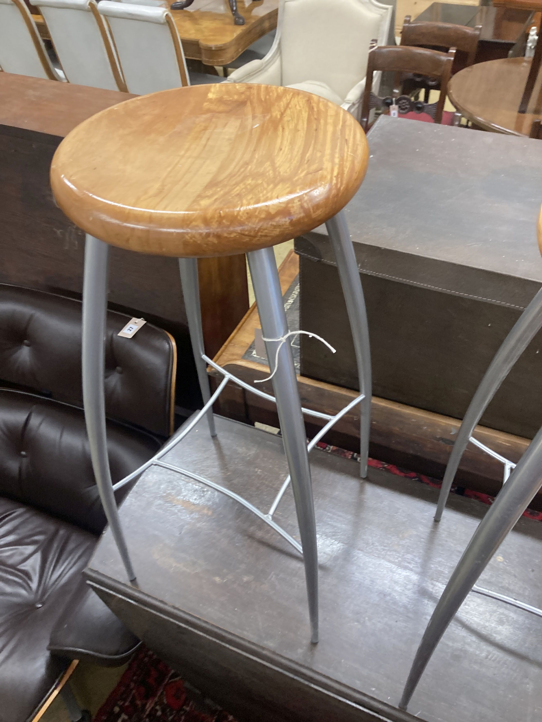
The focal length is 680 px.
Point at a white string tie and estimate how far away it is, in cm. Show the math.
Position in the image: (284, 341)
Opposite edges: (254, 381), (317, 334)
Span in the image = sqrt((317 - 254)^2 + (381 - 334)^2) = 79 px
True span: about 9.6 cm
Depth = focal length * true span / span in the image = 680 * 9.6 / 79 = 82.6 cm
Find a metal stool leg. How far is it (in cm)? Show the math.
Position in the image: (288, 416)
Opposite edges: (264, 248), (316, 641)
Span in the image = sqrt((316 - 264)^2 + (641 - 248)^2) = 396 px
True span: about 51.0 cm
Depth = focal length * true span / span in the image = 680 * 51.0 / 396 = 87.6 cm
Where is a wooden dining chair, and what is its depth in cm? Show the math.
Position in the image: (402, 71)
Opposite edges: (365, 89), (450, 74)
Span in the image = sqrt((450 - 365)^2 + (89 - 74)^2) = 86 px
True span: about 42.7 cm
Depth = focal length * true span / span in the image = 680 * 42.7 / 86 = 337.6 cm
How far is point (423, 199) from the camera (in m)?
1.292
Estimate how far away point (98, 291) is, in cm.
91.2
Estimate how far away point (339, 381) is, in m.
1.627
